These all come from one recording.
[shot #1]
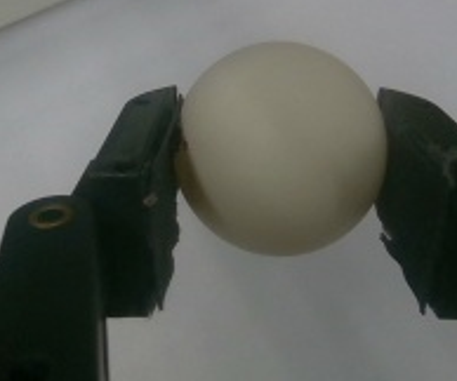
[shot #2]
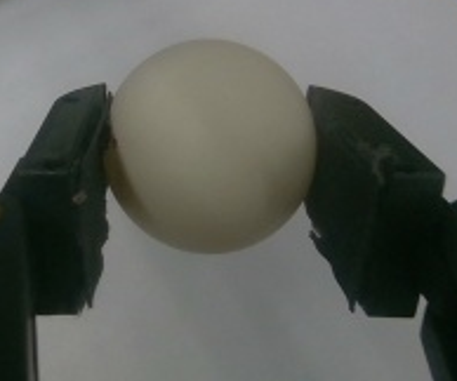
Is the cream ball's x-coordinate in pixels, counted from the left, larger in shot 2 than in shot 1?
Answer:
no
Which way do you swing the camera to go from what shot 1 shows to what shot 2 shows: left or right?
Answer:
right
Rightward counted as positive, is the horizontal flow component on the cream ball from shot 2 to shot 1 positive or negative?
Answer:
positive
